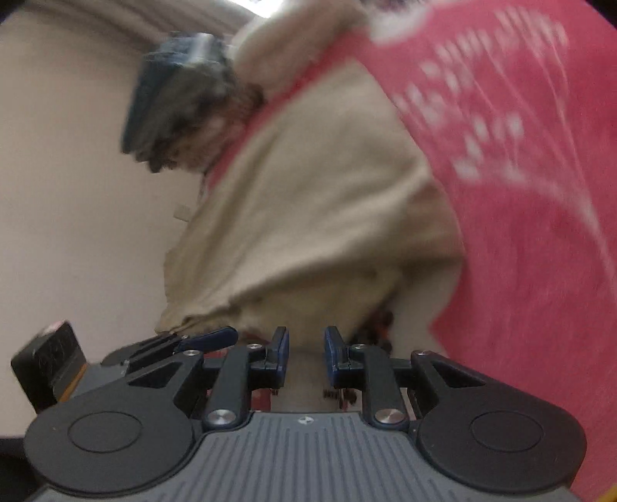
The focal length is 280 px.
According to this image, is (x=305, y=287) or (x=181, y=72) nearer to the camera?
(x=305, y=287)

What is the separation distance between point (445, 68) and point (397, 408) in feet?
0.86

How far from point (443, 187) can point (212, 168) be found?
0.50 m

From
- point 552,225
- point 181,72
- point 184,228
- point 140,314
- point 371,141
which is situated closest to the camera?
point 552,225

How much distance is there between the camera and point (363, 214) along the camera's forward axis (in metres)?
0.20

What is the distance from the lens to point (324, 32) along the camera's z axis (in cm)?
32.2

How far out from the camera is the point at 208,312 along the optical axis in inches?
12.87

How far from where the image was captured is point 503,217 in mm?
142

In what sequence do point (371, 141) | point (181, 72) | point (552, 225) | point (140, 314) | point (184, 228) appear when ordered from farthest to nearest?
point (184, 228) > point (140, 314) > point (181, 72) > point (371, 141) > point (552, 225)

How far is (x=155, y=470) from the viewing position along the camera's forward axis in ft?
0.12

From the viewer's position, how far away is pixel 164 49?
0.37 m

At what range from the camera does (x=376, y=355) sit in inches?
3.58

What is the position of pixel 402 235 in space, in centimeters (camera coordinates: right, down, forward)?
(6.1, -1.9, 17.7)

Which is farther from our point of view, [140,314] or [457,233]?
[140,314]

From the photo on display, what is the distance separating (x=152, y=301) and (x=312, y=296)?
1083 millimetres

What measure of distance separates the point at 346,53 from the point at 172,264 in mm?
429

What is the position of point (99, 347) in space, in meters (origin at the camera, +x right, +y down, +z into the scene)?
(-0.794, 0.316, 0.863)

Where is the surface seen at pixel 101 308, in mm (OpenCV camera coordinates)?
(-802, 168, 910)

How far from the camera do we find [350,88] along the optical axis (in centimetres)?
25.1

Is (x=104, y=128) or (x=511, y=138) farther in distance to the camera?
(x=104, y=128)

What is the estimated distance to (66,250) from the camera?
849 millimetres

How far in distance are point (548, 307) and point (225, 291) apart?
295 mm

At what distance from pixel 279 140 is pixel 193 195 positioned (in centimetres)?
123.2
